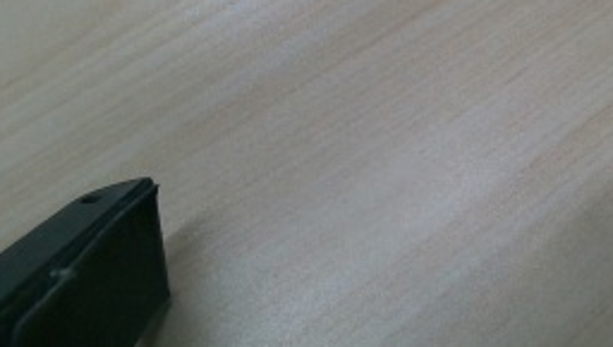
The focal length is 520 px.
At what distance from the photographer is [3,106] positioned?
126mm

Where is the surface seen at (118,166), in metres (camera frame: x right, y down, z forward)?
(-0.040, -0.002, 0.117)

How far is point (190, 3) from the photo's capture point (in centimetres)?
13.4

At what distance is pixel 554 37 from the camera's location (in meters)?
0.121

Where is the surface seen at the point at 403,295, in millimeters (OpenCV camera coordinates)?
(19, 24, 100)

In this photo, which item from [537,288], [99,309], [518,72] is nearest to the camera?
[99,309]

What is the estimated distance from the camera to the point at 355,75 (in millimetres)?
122

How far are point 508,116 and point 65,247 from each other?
91 mm

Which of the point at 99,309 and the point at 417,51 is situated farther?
the point at 417,51

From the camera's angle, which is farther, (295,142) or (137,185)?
(295,142)

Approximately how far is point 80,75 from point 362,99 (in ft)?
0.219

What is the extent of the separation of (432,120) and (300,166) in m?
0.031

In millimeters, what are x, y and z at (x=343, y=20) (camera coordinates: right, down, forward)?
(10, -38, 128)

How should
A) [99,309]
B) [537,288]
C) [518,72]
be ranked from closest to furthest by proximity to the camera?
[99,309] < [537,288] < [518,72]

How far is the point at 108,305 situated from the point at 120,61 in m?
0.072

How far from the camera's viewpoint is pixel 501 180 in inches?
4.23

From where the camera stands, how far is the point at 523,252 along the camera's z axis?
0.331 ft

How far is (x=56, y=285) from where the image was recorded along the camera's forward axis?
6.5cm

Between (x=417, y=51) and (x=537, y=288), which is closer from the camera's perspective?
(x=537, y=288)

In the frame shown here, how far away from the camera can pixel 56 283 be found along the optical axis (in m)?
0.065

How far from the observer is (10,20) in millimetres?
137

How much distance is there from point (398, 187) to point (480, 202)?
17mm
